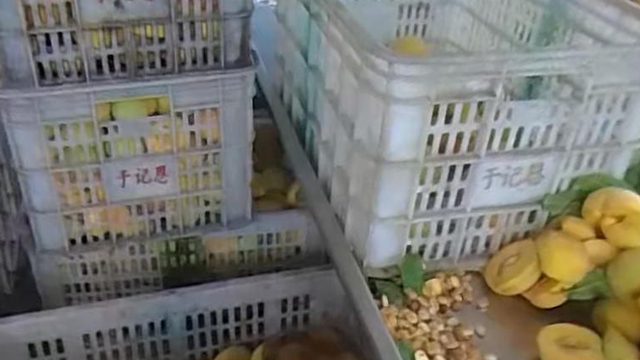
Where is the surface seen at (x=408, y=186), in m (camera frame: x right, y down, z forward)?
(0.089, 0.007, 0.640)

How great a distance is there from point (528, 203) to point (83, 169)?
1.866ft

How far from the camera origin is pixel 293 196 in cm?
107.0

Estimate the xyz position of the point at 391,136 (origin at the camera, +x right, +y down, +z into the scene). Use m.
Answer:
(0.070, -0.044, 0.620)

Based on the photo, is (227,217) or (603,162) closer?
(603,162)

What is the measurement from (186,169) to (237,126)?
0.10 metres

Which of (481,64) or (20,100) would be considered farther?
(20,100)

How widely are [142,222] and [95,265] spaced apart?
0.16 meters

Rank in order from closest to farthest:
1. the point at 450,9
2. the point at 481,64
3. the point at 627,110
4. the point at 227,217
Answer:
the point at 481,64 < the point at 627,110 < the point at 227,217 < the point at 450,9

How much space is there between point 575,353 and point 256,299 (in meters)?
0.43

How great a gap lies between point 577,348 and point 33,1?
2.269ft

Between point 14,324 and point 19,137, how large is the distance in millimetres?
238

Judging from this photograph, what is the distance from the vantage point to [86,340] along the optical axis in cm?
82.3

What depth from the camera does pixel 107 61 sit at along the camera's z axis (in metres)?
0.77

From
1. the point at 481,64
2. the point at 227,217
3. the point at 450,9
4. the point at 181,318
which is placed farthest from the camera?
the point at 450,9

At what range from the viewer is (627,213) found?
2.191ft

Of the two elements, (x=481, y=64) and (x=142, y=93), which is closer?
(x=481, y=64)

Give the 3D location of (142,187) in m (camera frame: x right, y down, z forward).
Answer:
(-0.253, 0.011, 0.875)

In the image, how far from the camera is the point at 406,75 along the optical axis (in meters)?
0.58

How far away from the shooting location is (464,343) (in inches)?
24.83

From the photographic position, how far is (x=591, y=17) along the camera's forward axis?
2.543 feet

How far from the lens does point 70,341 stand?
2.686 ft

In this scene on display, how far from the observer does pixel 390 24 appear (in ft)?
3.52
